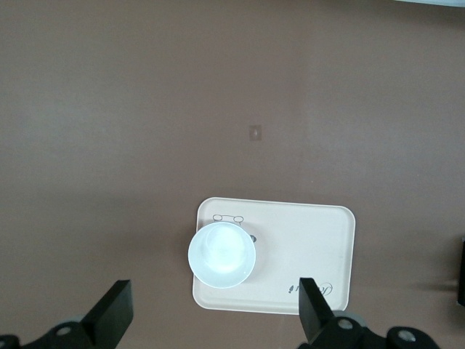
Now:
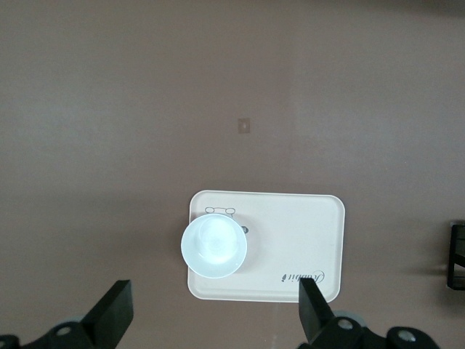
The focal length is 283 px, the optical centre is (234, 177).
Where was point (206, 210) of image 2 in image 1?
[214, 217]
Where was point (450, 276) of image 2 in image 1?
[461, 292]
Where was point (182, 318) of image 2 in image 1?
[185, 327]
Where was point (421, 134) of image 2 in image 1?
[435, 147]
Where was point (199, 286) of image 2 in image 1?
[204, 295]
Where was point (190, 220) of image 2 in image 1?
[198, 228]
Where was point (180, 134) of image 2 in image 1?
[190, 139]
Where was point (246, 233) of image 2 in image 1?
[254, 242]
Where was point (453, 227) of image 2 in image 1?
[464, 242]
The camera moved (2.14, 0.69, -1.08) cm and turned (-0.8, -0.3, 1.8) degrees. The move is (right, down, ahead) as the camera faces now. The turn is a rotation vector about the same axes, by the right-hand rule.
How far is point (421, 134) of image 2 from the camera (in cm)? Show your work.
Same point in image 1: (435, 147)
Lens distortion: small
With the camera's turn undone = (435, 147) rotated by (0.8, 0.3, -1.8) degrees = (436, 137)
Disparity in x = 436 - 421 = 15 px
Pixels from centre = 436 - 234 = 202 px
Depth = (focal length * move right - pixels from centre * move ahead) / disparity = (283 * 2.14 - 202 * (-1.08)) / 15 = (605.62 - (-218.16)) / 15 = 823.78 / 15 = 54.9 cm
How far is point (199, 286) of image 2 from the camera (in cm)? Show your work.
Same point in image 1: (204, 295)
Lens distortion: small
With the camera's turn undone = (204, 295) rotated by (0.8, 0.3, -1.8) degrees = (209, 291)
Disparity in x = 209 - 199 = 10 px
Pixels from centre = 209 - 234 = -25 px
Depth = (focal length * move right - pixels from centre * move ahead) / disparity = (283 * 2.14 - (-25) * (-1.08)) / 10 = (605.62 - 27) / 10 = 578.62 / 10 = 57.9 cm
